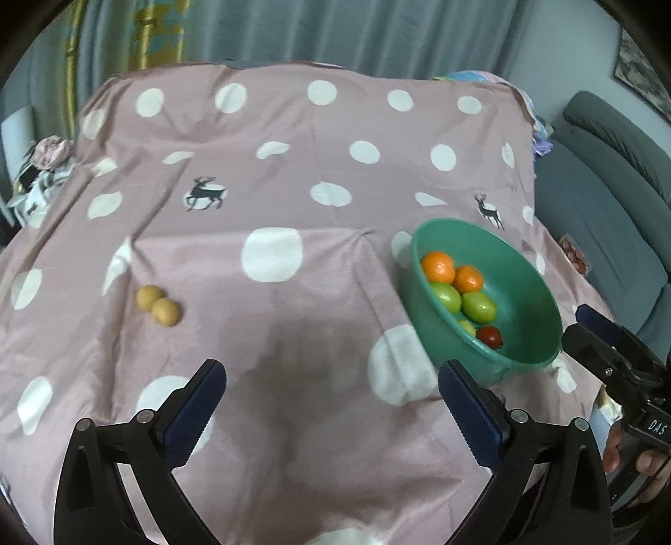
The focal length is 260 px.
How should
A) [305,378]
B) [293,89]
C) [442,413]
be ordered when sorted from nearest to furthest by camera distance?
[442,413], [305,378], [293,89]

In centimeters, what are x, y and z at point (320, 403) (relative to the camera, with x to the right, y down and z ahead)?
(-1.1, 9.6, 19.6)

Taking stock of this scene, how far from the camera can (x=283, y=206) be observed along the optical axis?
13.95 inches

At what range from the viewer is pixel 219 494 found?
0.129 m

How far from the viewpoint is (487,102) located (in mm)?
468

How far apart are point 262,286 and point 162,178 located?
0.989ft

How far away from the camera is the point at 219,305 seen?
236 millimetres

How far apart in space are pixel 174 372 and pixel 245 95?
0.534 meters

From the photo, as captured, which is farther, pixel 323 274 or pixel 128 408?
pixel 323 274

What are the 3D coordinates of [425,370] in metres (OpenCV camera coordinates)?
(0.077, 0.071, 0.199)

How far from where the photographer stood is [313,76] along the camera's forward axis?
44.6cm

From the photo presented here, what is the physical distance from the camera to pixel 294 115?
0.468m

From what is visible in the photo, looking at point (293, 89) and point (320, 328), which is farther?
point (293, 89)

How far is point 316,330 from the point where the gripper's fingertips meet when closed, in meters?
0.111

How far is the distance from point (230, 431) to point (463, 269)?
0.310 meters

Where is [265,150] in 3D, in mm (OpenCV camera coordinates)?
(-137, -273, 458)

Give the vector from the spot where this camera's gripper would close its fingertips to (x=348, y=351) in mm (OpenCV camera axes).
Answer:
(14, 25, 99)

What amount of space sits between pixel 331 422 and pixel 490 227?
52.6cm

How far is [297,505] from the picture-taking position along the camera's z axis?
0.135 meters

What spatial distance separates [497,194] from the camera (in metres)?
0.527

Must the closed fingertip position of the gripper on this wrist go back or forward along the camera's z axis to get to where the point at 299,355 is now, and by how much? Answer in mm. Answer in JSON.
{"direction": "forward", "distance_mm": 91}

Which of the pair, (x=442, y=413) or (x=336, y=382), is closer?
(x=442, y=413)

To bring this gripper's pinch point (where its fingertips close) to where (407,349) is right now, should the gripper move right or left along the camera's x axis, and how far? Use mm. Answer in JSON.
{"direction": "right", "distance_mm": 65}

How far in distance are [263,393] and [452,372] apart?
153mm

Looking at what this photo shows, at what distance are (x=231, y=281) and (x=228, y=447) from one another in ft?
0.544

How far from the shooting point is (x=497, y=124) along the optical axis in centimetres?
47.1

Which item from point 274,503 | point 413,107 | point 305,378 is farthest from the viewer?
point 413,107
